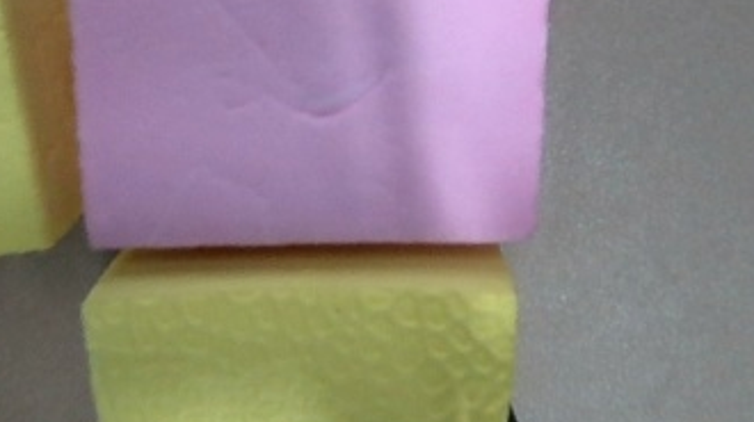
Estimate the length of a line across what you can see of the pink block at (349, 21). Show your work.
Physical size ≈ 6.2 cm
Opposite edges: (71, 25), (544, 19)
Size in pixels = √((544 − 71)² + (25 − 19)²) = 473 px
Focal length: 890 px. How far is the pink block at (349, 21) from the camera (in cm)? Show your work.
Distance = focal length × physical size / size in pixels = 890 × 6.2 / 473 = 11.7 cm
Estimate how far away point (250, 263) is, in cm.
12.1
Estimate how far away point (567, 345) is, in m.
0.19
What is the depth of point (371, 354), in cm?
11.7
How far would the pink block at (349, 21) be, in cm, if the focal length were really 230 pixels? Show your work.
Distance = focal length × physical size / size in pixels = 230 × 6.2 / 473 = 3.0 cm
